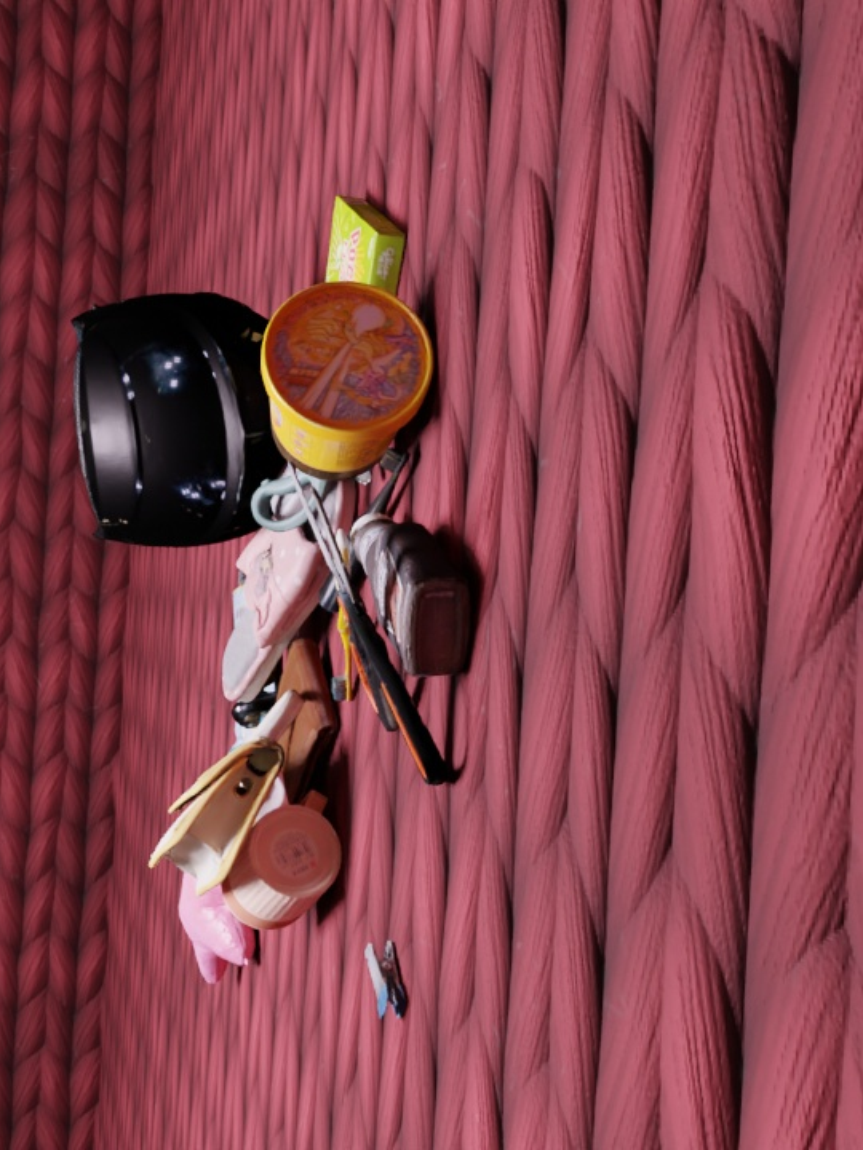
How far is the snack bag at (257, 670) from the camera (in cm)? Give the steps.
Edges: (245, 582), (247, 739)
Physical size across the view ~ 16.2 cm
Apparent size = sqrt((247 - 245)**2 + (739 - 582)**2) = 157 px
Focal length ~ 1470 px
Depth = focal length * physical size / apparent size = 1470 * 16.2 / 157 = 151.7 cm
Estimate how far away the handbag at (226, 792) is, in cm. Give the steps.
Edges: (298, 693), (195, 889)
Physical size across the view ~ 18.7 cm
Apparent size = sqrt((298 - 195)**2 + (889 - 693)**2) = 221 px
Depth = focal length * physical size / apparent size = 1470 * 18.7 / 221 = 124.4 cm
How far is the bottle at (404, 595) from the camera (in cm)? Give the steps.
Edges: (388, 516), (444, 676)
Physical size across the view ~ 11.3 cm
Apparent size = sqrt((444 - 388)**2 + (676 - 516)**2) = 170 px
Depth = focal length * physical size / apparent size = 1470 * 11.3 / 170 = 97.7 cm
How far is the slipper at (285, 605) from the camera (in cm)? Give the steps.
Edges: (341, 484), (252, 697)
Physical size across the view ~ 20.5 cm
Apparent size = sqrt((341 - 252)**2 + (697 - 484)**2) = 231 px
Depth = focal length * physical size / apparent size = 1470 * 20.5 / 231 = 130.5 cm
